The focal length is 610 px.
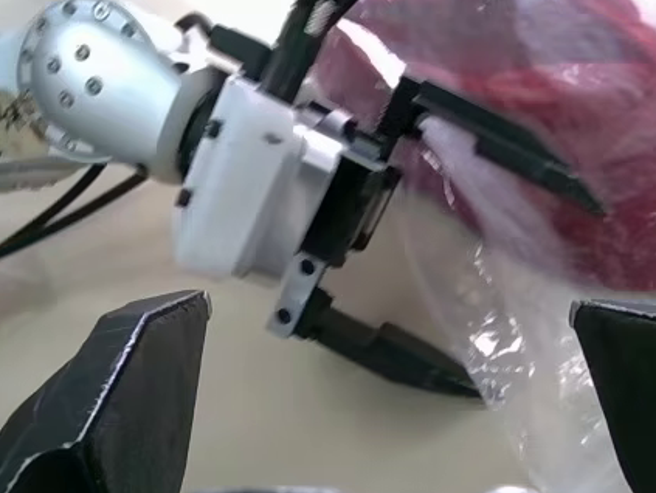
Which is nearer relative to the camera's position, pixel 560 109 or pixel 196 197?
pixel 196 197

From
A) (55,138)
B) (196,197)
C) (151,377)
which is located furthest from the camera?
(55,138)

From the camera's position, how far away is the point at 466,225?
272 millimetres

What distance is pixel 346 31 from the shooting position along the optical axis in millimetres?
304

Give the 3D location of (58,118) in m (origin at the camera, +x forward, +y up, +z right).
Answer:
(0.219, 0.045, -0.094)

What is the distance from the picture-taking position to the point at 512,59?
29.1 cm

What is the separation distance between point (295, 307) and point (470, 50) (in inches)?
6.89

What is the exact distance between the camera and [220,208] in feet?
0.552

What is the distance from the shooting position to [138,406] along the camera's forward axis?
6.9 cm

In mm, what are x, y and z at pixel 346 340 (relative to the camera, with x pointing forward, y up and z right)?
(211, -33, 7)

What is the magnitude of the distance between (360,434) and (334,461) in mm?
13

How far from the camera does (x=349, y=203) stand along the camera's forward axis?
192 millimetres

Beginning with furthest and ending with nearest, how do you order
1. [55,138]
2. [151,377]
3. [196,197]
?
[55,138] → [196,197] → [151,377]

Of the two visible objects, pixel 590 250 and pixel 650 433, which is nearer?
pixel 650 433

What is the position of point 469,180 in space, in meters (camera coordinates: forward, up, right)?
(0.267, 0.029, 0.062)

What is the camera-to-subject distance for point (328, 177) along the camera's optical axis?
7.20 inches

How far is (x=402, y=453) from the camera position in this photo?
0.681ft

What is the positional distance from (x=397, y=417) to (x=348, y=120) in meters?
0.106

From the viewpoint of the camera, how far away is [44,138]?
0.229m

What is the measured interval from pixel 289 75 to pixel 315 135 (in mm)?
29

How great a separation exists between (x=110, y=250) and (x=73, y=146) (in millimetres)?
79

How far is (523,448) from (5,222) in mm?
273
